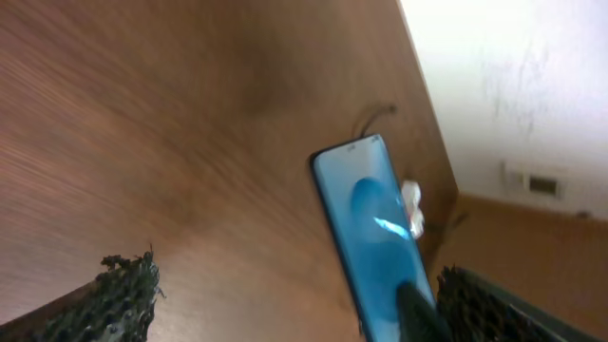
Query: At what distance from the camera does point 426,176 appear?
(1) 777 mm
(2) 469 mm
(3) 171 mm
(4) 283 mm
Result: (1)
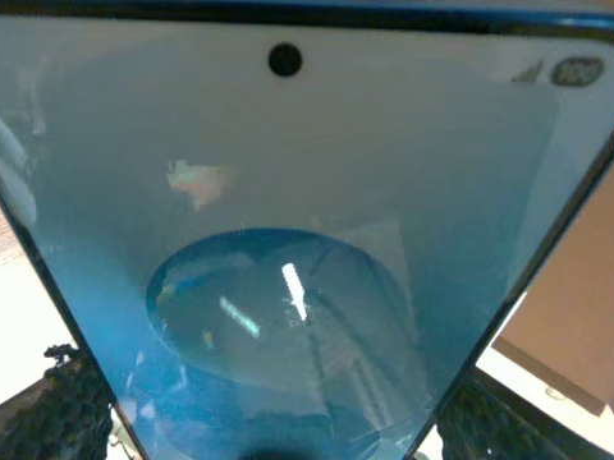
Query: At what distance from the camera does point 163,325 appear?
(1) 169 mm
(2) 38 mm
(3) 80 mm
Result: (3)
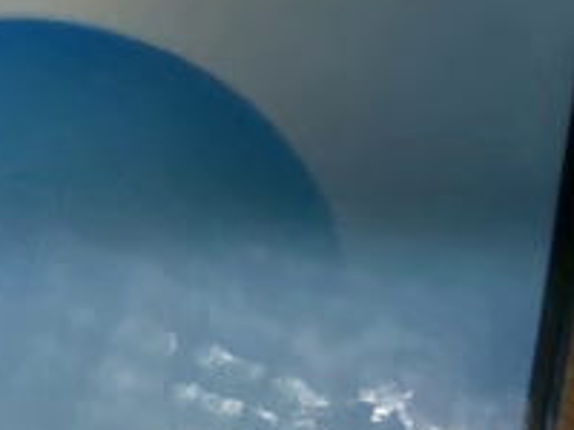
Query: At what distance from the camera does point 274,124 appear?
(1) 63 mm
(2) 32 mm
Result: (1)
